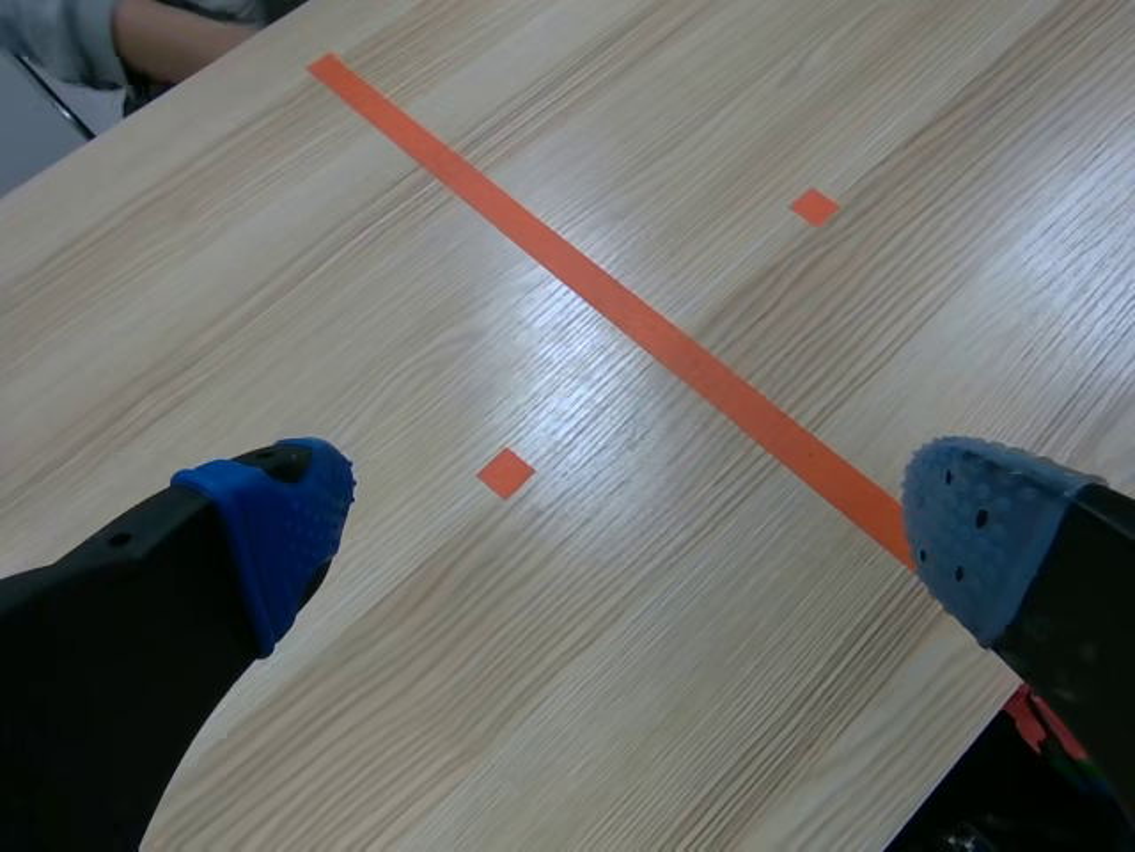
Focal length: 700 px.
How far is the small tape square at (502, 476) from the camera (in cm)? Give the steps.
Real span ≈ 2.0 cm
Edges: (490, 489), (520, 459)
Span in the image = √((520 − 490)² + (489 − 459)²) = 42 px
Distance from the camera = focal length × real span / span in the image = 700 × 2.0 / 42 = 33.3 cm
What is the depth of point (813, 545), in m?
0.29
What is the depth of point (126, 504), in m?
0.34
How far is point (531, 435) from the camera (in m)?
0.33
